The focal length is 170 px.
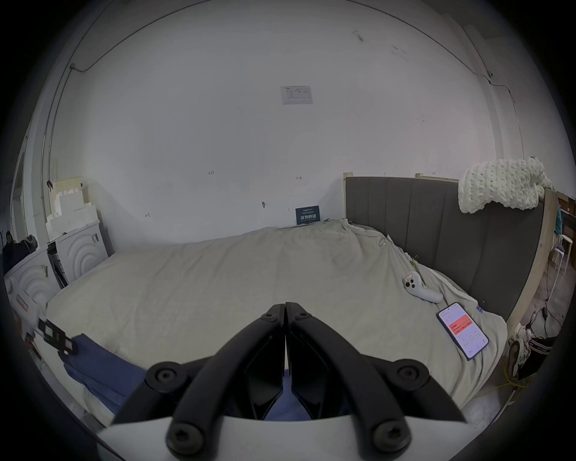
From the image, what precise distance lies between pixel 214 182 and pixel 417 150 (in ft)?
5.89

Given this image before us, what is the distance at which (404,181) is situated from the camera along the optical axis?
0.54 m

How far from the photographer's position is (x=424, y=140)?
1172 mm

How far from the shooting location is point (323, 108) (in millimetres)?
1035

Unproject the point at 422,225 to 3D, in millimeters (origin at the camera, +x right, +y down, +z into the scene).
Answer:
(462, -17, 471)

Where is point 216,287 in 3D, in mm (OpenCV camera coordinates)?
(-256, 201, 552)

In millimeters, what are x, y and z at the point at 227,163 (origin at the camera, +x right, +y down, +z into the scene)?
(-421, -467, 1076)

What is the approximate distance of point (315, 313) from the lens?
0.40 m

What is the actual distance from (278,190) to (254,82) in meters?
0.85

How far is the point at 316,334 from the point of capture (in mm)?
68

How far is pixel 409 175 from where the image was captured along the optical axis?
1.26 metres

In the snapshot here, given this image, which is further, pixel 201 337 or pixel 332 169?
pixel 332 169

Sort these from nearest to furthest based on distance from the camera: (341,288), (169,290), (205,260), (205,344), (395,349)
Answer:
(395,349) < (205,344) < (341,288) < (169,290) < (205,260)

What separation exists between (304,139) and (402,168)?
91.1cm

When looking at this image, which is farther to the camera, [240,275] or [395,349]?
[240,275]

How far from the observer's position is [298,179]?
3.848ft

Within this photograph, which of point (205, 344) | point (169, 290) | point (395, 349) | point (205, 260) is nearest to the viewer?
point (395, 349)

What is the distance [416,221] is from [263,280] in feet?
1.93

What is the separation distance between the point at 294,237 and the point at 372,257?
0.46 m

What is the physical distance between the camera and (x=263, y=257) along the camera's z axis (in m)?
0.75

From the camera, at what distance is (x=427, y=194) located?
42.8 centimetres

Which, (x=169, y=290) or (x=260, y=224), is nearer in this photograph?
(x=169, y=290)

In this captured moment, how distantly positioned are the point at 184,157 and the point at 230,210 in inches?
21.18
